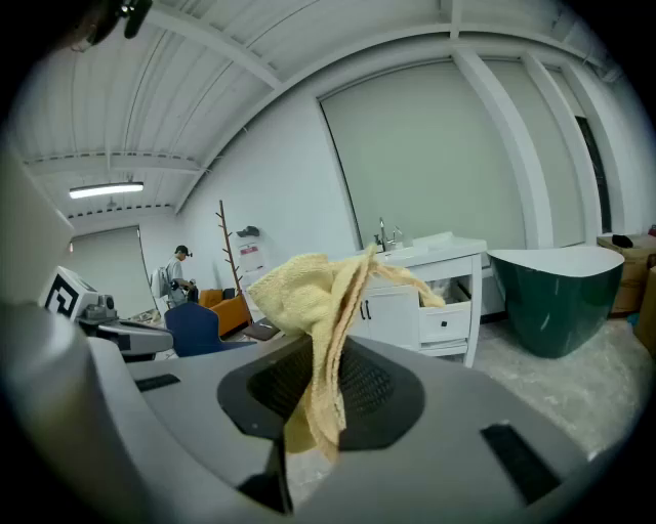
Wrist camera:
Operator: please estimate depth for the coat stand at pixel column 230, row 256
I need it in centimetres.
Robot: Looks like 151.8cm.
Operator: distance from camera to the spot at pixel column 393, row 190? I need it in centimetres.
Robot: It's roughly 123.6cm from the lens.
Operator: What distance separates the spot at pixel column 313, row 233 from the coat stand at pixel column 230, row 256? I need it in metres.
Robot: Around 0.943m.
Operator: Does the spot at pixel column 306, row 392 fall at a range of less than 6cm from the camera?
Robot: no
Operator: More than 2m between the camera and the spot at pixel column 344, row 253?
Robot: no
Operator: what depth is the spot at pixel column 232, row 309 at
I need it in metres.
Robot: I'd say 1.964m.
